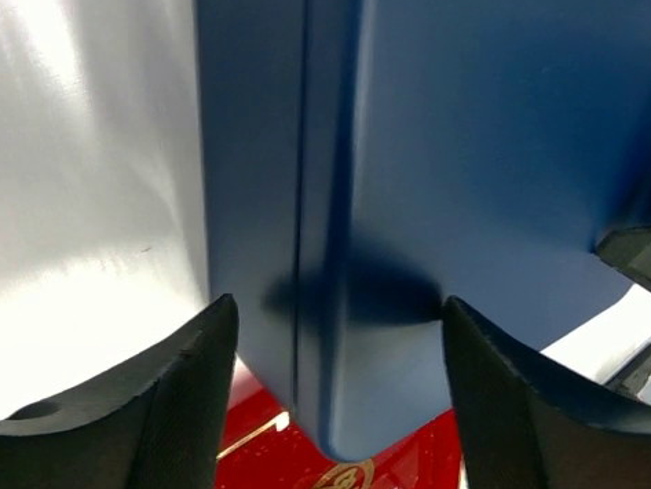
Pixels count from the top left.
depth from camera for pixel x=50, y=6
Report lengths in centimetres.
12.1 cm
How much farther from the viewer is pixel x=520, y=28 than pixel x=647, y=452, in centimetres?
7.0 cm
Please report the distance between the lens and pixel x=518, y=44. Report lengths in centimetres.
11.8 cm
Checking: how far is pixel x=116, y=159 from my camera right now, in centimetres?
14.5 cm
how far away is pixel x=326, y=369 from the camera in this shot
Report lengths in centimetres.
13.2 cm
